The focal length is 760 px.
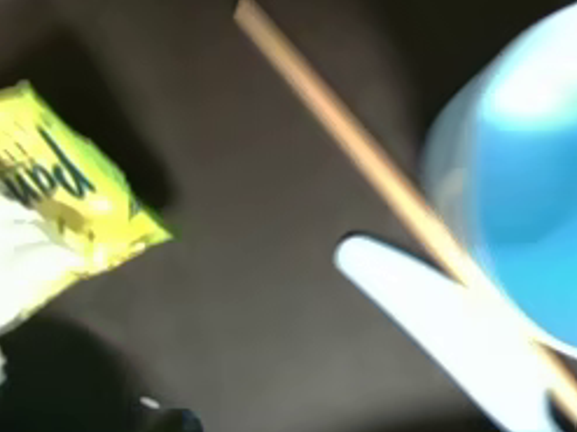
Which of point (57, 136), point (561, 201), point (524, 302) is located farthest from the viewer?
point (561, 201)

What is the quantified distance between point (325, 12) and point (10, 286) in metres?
0.114

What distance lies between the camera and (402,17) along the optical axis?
0.739 ft

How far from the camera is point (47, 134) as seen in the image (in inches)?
7.91

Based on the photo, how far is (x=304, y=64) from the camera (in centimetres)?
22.6

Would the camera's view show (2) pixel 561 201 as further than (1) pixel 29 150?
Yes

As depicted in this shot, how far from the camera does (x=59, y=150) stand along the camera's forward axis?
0.664 feet

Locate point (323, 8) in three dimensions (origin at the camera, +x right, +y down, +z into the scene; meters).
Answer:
(0.011, -0.062, 0.225)

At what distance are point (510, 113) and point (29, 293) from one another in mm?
144

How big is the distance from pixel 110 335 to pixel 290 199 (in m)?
0.065

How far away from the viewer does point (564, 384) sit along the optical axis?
0.234m

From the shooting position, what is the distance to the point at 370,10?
225 mm

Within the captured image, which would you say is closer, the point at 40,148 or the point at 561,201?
the point at 40,148

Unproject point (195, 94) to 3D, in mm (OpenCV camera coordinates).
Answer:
(-26, -36, 226)

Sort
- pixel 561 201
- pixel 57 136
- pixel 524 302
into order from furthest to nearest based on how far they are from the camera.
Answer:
pixel 561 201 → pixel 57 136 → pixel 524 302

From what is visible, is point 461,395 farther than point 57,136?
Yes

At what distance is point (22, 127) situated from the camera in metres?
0.200

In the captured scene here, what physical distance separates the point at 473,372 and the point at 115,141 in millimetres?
127

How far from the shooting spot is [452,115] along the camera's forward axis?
0.703 ft

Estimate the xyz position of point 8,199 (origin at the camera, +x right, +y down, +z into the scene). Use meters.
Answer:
(-0.071, -0.005, 0.206)

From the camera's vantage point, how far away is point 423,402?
0.236 metres

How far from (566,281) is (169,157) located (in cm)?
11.7

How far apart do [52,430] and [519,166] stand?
0.159 meters
